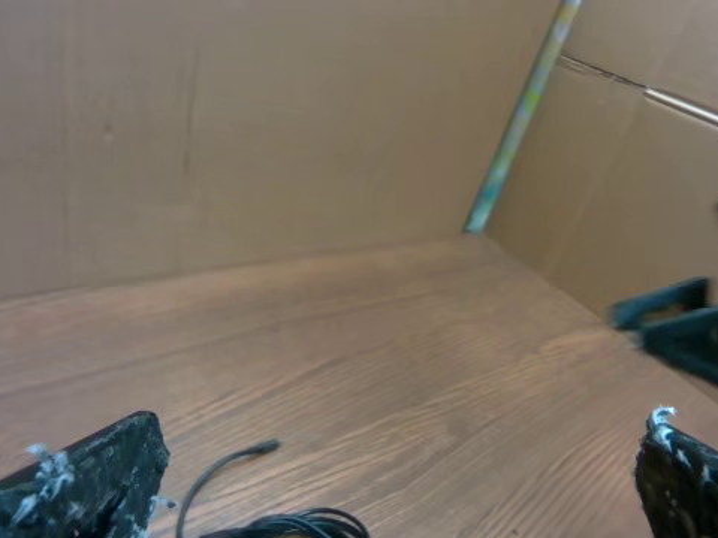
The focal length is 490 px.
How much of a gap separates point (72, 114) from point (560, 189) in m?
0.890

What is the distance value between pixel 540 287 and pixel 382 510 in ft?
2.237

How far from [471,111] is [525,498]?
28.16 inches

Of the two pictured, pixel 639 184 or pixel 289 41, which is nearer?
pixel 289 41

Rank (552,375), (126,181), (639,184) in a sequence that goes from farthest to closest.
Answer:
(639,184) > (552,375) > (126,181)

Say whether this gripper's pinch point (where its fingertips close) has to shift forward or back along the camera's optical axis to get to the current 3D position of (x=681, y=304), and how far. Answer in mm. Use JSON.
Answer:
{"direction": "forward", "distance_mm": 253}

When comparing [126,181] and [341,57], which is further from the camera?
[341,57]

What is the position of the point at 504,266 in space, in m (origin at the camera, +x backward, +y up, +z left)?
(-1.088, 0.005, -0.335)

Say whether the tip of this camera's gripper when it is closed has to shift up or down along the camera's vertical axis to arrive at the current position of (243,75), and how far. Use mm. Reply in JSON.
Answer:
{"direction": "up", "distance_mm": 296}

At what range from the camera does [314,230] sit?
90.7 centimetres

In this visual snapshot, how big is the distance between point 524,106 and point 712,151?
39.4 centimetres

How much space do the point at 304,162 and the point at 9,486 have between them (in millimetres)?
767

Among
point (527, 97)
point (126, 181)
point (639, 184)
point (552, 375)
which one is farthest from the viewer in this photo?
point (527, 97)

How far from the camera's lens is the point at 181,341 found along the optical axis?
66.9 centimetres

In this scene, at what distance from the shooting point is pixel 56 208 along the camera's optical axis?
0.639 meters

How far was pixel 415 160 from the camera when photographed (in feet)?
3.123

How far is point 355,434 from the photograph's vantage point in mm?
603

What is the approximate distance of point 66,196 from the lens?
63.8cm

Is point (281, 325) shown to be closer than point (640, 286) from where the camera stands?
Yes

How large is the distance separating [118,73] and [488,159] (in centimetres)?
75.5

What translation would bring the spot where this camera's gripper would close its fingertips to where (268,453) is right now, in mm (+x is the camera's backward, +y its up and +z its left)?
(-459, -172, 108)

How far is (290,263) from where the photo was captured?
0.889 metres

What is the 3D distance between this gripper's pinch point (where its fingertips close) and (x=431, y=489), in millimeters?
519

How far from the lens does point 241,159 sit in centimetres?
74.3

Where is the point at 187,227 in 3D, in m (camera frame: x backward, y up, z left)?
(-0.757, 0.062, 0.255)

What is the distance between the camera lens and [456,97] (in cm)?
91.7

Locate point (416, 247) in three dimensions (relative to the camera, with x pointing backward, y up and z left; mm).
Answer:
(-1059, 47, -128)
